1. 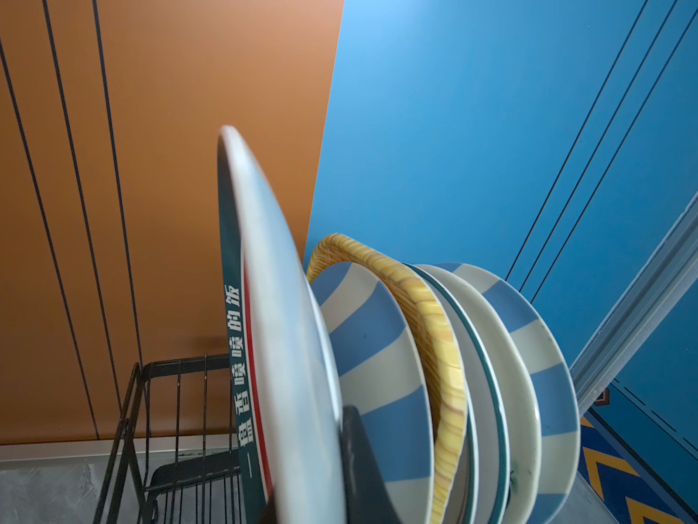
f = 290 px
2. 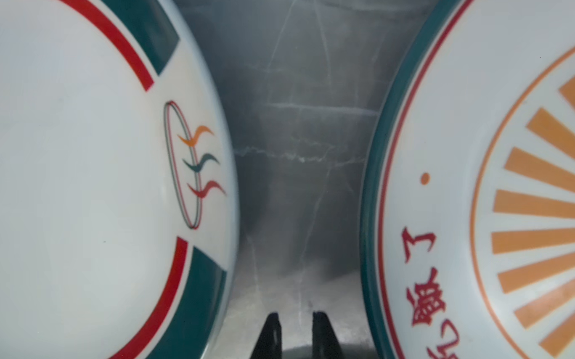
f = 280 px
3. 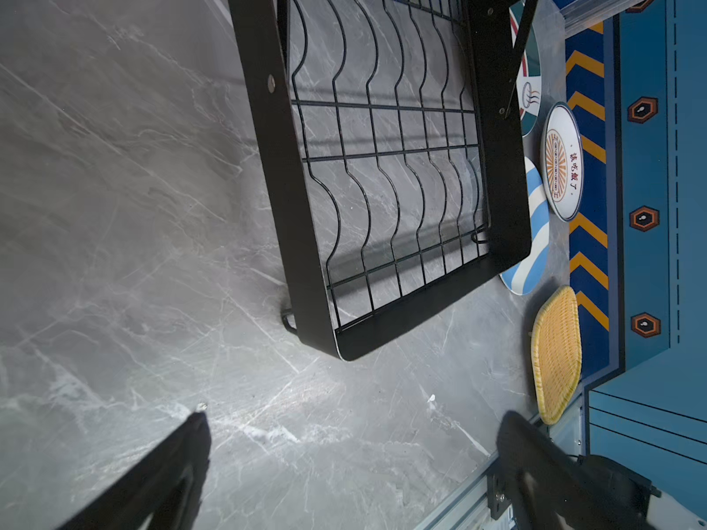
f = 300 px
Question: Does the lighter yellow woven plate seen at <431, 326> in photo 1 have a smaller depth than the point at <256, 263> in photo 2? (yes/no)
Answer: No.

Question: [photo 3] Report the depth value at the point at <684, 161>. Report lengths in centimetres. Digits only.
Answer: 52.6

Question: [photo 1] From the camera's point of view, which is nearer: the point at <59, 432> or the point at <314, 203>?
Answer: point at <314, 203>

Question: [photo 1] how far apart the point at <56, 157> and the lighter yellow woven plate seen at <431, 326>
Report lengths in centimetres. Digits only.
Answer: 36.5

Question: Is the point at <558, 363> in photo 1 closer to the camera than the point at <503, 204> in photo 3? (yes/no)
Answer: Yes.

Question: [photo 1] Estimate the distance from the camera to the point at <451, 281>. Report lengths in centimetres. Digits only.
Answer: 21.8

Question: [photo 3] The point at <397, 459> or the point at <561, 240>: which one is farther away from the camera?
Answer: point at <561, 240>

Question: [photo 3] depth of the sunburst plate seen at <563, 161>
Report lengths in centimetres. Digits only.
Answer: 57.0

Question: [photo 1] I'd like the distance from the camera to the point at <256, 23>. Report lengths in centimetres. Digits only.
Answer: 25.4

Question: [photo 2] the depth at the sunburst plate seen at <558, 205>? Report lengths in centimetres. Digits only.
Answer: 9.1

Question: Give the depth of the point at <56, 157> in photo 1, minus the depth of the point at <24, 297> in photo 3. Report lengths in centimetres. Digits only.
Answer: 11.4

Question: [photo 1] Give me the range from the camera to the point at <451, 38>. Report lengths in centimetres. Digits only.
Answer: 30.1

